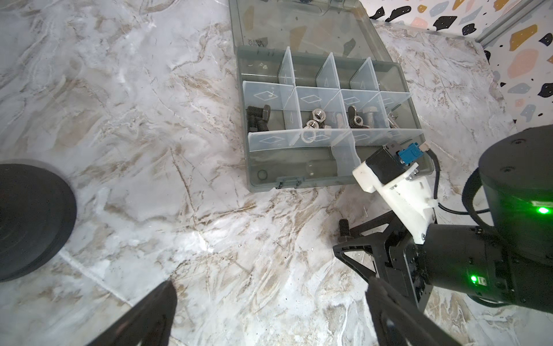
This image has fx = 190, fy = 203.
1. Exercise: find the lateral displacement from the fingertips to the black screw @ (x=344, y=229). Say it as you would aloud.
right ten centimetres
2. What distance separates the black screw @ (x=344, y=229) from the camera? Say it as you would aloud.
twenty-eight centimetres
